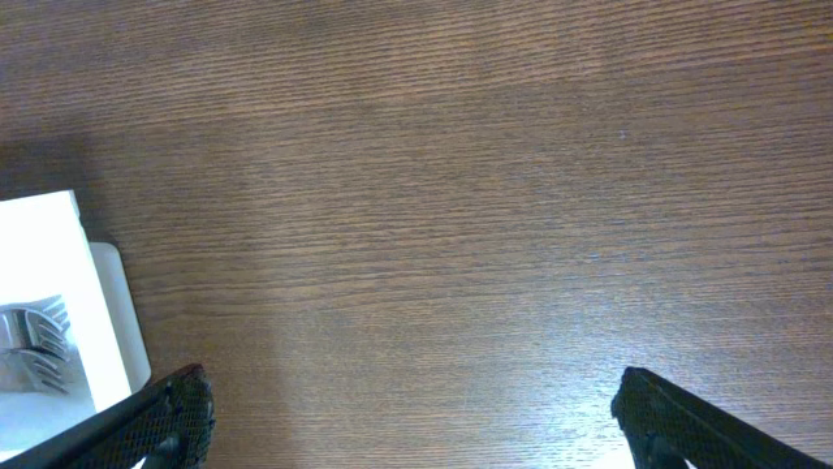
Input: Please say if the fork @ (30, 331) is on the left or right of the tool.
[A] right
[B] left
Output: B
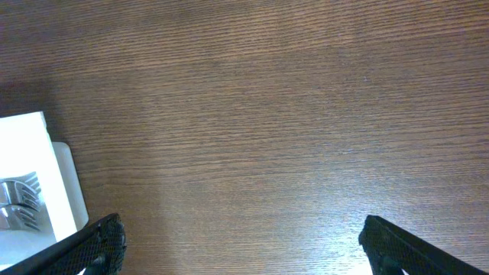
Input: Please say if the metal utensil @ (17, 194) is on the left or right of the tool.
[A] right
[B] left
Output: B
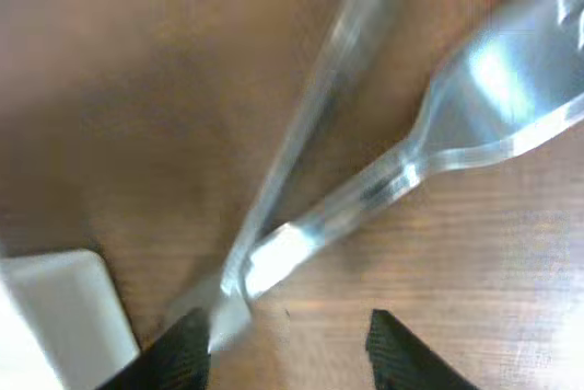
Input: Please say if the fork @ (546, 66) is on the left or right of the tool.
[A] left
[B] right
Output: B
